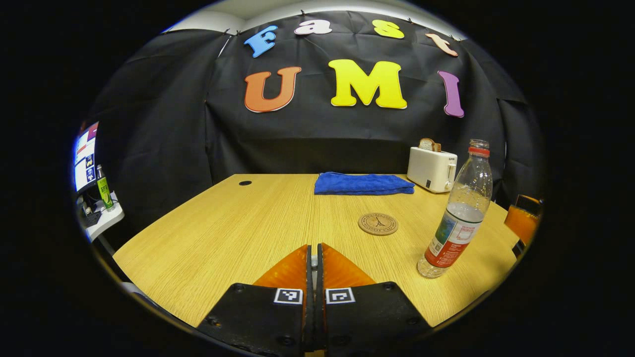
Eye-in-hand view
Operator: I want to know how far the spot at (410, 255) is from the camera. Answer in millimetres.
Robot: approx. 208 millimetres
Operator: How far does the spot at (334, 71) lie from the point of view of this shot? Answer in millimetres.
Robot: approx. 548 millimetres
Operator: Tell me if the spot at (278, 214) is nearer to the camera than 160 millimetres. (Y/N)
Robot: N
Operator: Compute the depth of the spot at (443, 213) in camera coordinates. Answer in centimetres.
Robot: approx. 31.7 centimetres
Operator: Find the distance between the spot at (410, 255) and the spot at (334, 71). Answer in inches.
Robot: approx. 31.2 inches
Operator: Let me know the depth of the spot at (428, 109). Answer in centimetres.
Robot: approx. 51.4 centimetres
